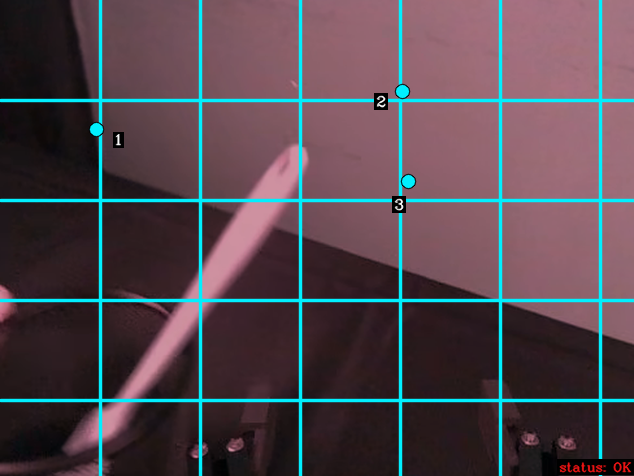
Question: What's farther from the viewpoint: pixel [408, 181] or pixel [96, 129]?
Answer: pixel [96, 129]

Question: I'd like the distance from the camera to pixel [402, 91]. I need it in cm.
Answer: 66.6

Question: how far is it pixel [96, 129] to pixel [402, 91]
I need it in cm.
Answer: 60.2

